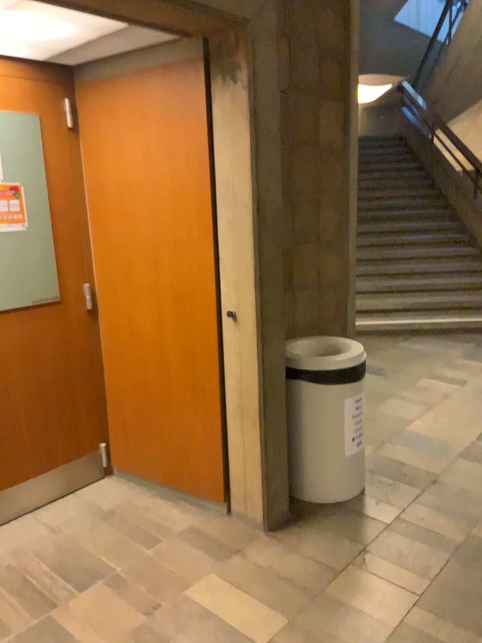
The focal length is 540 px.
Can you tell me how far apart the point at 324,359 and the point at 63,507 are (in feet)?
4.87

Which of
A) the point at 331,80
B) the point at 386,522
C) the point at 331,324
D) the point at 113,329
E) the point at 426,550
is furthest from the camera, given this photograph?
the point at 331,324

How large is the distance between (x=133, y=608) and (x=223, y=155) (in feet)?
5.87

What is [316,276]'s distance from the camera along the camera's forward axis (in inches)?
122

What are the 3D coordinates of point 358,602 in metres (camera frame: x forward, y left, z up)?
(1.98, -0.44, -1.06)

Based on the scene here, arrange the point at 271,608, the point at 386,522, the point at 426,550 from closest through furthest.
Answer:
the point at 271,608 → the point at 426,550 → the point at 386,522

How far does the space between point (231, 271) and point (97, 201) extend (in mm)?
846

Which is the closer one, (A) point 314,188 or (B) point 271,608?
(B) point 271,608

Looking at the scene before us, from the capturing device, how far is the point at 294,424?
8.27 ft

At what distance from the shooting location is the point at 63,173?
2.56 meters

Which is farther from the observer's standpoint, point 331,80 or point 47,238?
point 331,80

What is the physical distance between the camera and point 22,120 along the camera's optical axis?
2383mm

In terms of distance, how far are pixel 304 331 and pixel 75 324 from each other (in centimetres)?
128

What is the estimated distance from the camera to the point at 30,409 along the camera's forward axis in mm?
2590

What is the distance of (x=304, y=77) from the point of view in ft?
9.07

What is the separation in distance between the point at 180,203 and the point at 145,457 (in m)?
1.32

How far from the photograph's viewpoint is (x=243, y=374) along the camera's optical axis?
233 centimetres

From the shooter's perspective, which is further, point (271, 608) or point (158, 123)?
point (158, 123)

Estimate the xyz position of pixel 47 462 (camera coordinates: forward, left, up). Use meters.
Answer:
(2.71, 0.97, -0.74)

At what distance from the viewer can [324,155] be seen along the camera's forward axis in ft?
9.82

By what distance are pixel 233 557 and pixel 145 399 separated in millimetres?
869

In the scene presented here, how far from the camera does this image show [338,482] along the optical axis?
263 centimetres

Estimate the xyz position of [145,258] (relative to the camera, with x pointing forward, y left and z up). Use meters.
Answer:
(2.53, 0.45, 0.26)
